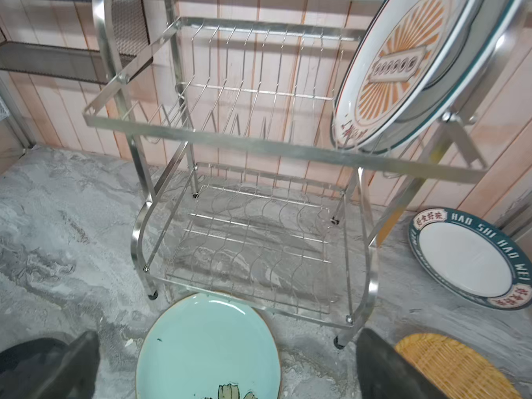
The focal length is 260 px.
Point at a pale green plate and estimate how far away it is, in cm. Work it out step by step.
Pixel: (209, 371)
Opposite edges: (137, 364), (279, 364)
Apparent span = 279 - 137 = 142 px
Real span ≈ 20.4 cm
Depth = focal length × real span / apparent span = 260 × 20.4 / 142 = 37.4 cm
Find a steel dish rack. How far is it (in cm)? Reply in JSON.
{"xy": [254, 240], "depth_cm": 53.8}
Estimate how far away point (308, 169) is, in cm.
61.1
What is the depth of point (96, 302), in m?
0.456
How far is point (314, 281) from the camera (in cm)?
47.9
